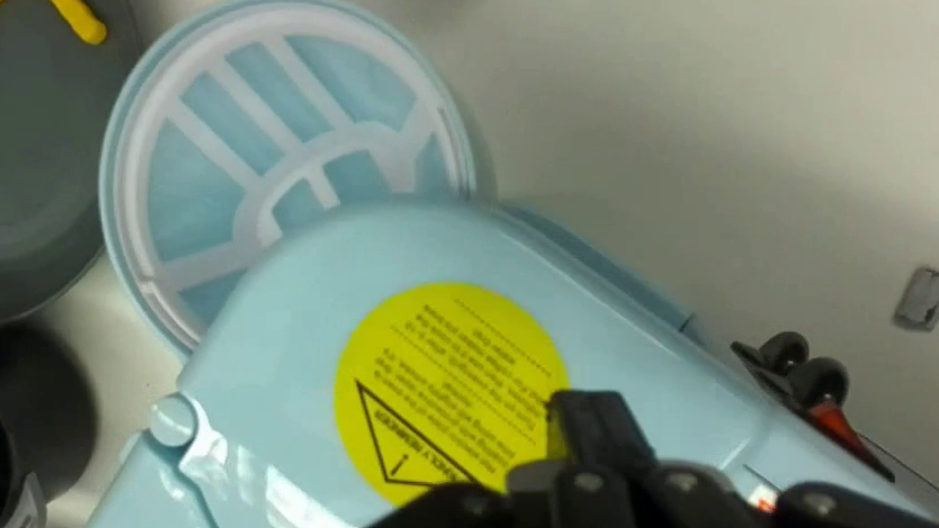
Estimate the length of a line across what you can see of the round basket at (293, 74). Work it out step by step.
Actual size ≈ 11.1 cm
Edge pixels: (104, 231), (422, 59)
Size in the image = sqrt((422 - 104)^2 + (231 - 59)^2) = 362 px
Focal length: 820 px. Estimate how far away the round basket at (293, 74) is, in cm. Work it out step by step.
Depth = focal length * actual size / size in the image = 820 * 11.1 / 362 = 25.1 cm
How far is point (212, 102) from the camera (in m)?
0.254
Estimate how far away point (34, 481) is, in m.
0.423
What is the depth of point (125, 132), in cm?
24.9
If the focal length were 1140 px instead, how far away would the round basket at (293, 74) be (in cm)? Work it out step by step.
Depth = focal length * actual size / size in the image = 1140 * 11.1 / 362 = 35.0 cm
